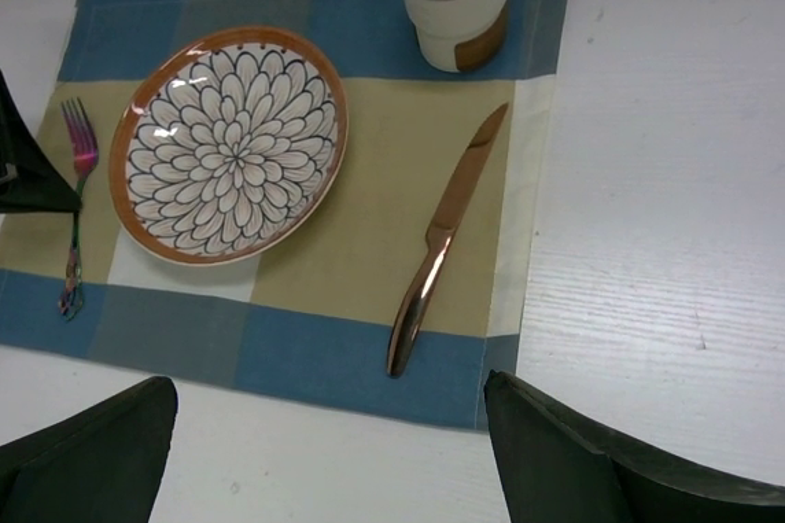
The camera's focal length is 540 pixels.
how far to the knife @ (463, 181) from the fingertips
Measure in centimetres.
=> Roughly 28.1 centimetres.
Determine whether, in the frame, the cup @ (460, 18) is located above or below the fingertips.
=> The cup @ (460, 18) appears above the fingertips in the frame.
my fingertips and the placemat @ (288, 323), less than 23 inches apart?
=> Yes.
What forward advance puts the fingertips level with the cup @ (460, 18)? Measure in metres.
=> I'd say 0.302 metres.
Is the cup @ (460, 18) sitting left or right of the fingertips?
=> Right!
